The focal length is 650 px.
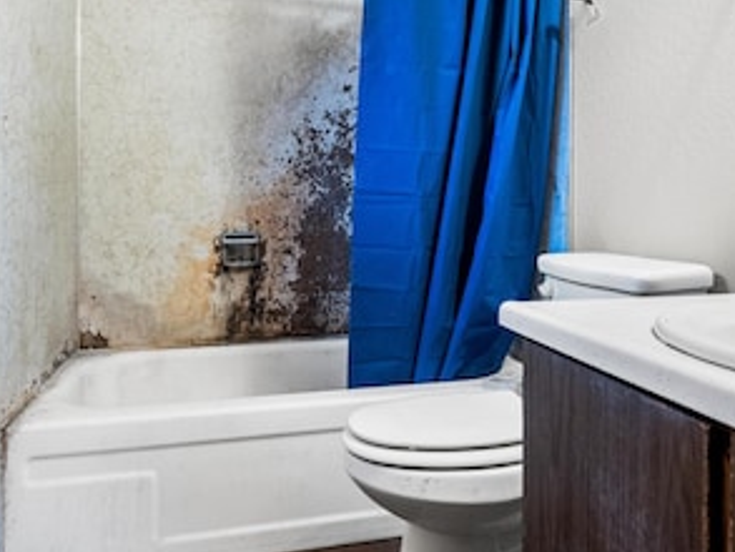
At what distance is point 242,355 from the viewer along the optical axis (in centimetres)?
238

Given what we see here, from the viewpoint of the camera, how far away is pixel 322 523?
5.67 ft

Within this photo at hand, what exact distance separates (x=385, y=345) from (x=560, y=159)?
74 cm

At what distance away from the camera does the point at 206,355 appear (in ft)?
7.68

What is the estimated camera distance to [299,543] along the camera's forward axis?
67.8 inches

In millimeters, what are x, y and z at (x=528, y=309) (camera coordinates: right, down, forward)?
(215, 41, 855)

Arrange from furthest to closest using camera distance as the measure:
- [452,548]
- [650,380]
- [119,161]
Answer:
[119,161] → [452,548] → [650,380]

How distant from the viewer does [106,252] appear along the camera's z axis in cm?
233

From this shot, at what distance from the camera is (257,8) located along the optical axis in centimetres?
234

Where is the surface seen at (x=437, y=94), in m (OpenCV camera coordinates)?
(0.20, -0.52, 1.78)

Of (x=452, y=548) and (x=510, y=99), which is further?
(x=510, y=99)

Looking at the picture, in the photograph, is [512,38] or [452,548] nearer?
[452,548]

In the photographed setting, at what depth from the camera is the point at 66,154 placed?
211cm

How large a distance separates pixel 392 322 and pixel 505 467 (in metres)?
0.72

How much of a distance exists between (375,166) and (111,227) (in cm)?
106

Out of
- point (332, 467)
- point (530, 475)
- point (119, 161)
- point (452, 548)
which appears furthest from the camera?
point (119, 161)

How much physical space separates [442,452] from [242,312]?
4.62 feet

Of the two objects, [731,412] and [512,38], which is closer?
[731,412]

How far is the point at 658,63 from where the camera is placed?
4.62ft

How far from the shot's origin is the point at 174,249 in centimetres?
238

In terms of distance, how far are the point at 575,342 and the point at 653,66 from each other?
999 millimetres

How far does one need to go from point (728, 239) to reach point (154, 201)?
1.84 metres

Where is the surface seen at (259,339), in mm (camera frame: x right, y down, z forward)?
(-386, 222, 2466)
